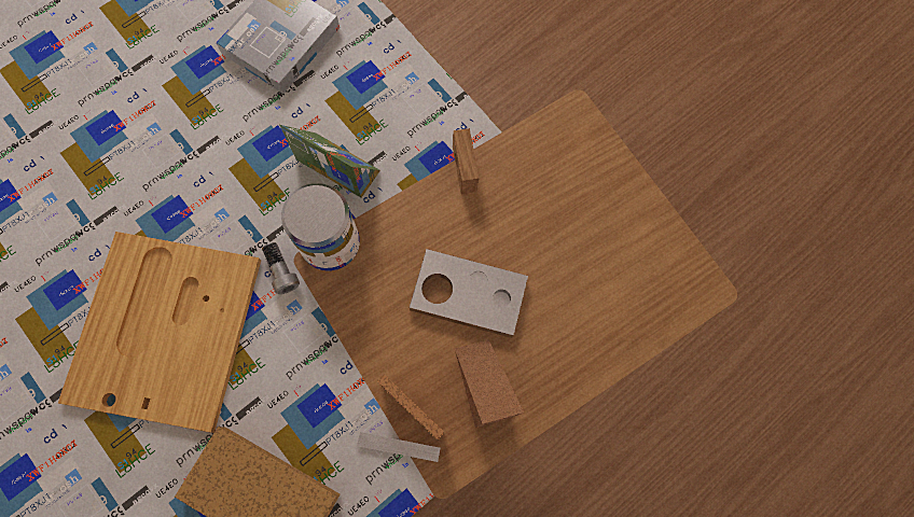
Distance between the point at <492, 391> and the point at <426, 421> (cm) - 7.9 centimeters
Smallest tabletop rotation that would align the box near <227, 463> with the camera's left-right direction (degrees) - 29°
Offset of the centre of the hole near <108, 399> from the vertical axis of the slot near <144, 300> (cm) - 11.9 centimeters
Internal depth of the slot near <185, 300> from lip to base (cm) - 0.8 centimeters
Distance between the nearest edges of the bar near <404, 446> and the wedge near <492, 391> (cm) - 4.6 centimeters
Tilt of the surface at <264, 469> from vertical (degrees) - 90°
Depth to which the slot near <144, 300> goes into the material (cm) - 0.6 centimeters
